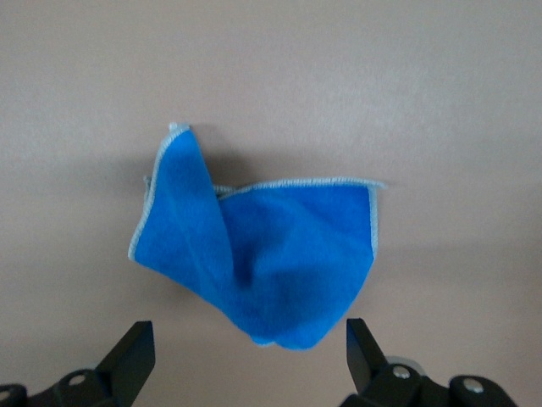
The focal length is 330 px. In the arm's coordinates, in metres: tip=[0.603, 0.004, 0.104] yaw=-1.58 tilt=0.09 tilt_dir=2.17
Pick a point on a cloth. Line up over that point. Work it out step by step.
Cloth: at (279, 253)
Going straight down, the gripper lands at: (264, 271)
Gap right in the image ≈ 0.011 m
Gap up in the image ≈ 0.012 m
Image right, in the arm's axes = (cos(yaw), sin(yaw)) = (cos(-1.58), sin(-1.58)) = (-0.009, -1.000)
Image up, in the arm's axes = (-sin(yaw), cos(yaw)) = (1.000, -0.009)
Move = gap right · image right + gap up · image up = 0.011 · (-0.009, -1.000) + 0.012 · (1.000, -0.009) = (0.012, -0.011) m
New position = tip + move = (0.603, 0.004) + (0.012, -0.011) = (0.615, -0.007) m
Distance to move = √(0.012² + (-0.011)²) = 0.016 m
Lined up to begin with (within 0.02 m)? 0.016 < 0.02, so yes
